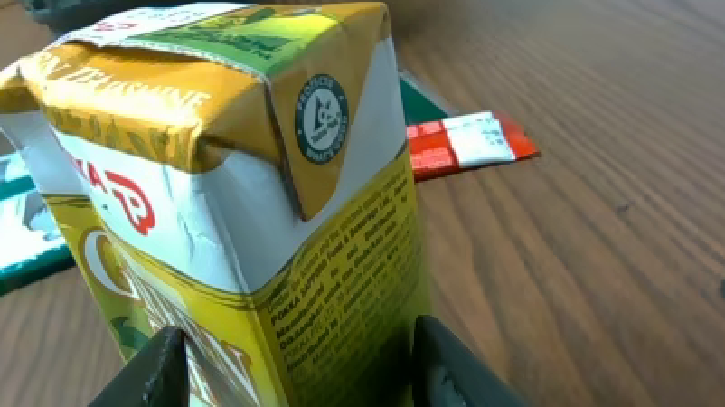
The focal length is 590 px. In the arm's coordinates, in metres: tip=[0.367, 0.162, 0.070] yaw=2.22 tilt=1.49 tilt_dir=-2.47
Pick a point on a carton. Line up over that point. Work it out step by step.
Carton: at (203, 122)
Where the gripper would land: (285, 373)
Offset right in the picture ≈ 0.003 m
Offset up in the picture ≈ -0.014 m, ignoring height (the point only appears above the landing spot because of the viewpoint)
Picture right, in the arm's axes = (cos(yaw), sin(yaw)) = (cos(2.22), sin(2.22)) = (-0.605, 0.797)
Picture up, in the arm's axes = (-sin(yaw), cos(yaw)) = (-0.797, -0.605)
Move = offset right × picture right + offset up × picture up = 0.003 × (-0.605, 0.797) + (-0.014) × (-0.797, -0.605) = (0.009, 0.011) m
New position = tip + move = (0.367, 0.162) + (0.009, 0.011) = (0.376, 0.173) m
Distance to move = √(0.009² + 0.011²) = 0.014 m
Lined up already (within 0.02 m)? 0.014 < 0.02, so yes
